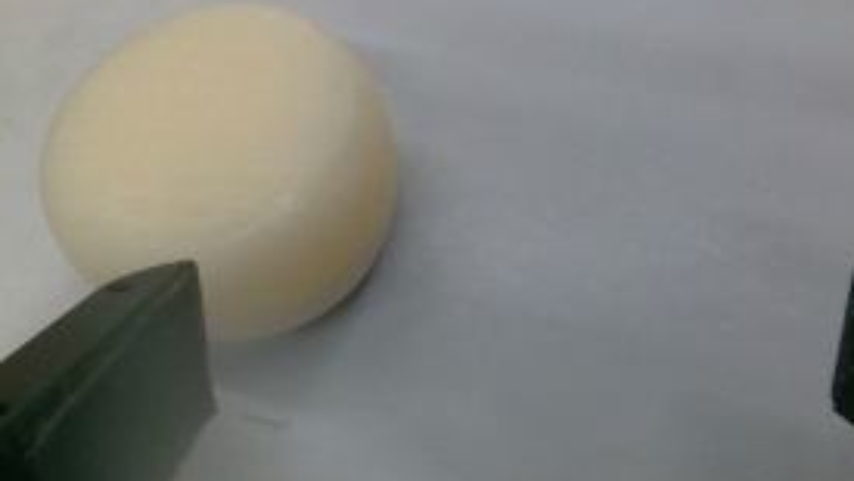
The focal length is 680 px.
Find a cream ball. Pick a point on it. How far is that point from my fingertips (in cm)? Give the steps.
Where the fingertips would meet: pixel (511, 280), depth ~ 11.2 cm
Cream ball: pixel (218, 162), depth ~ 12.0 cm
Ahead = object depth - fingertip depth = 12.0 - 11.2 = 0.8 cm
Right of the fingertips ~ -5.2 cm
Down from the fingertips ~ -2.1 cm
Distance = sqrt(ahead**2 + right**2 + down**2) = sqrt(0.8**2 + (-5.2)**2 + (-2.1)**2) = 5.7 cm
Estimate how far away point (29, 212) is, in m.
0.164
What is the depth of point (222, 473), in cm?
13.4
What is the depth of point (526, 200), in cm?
15.2
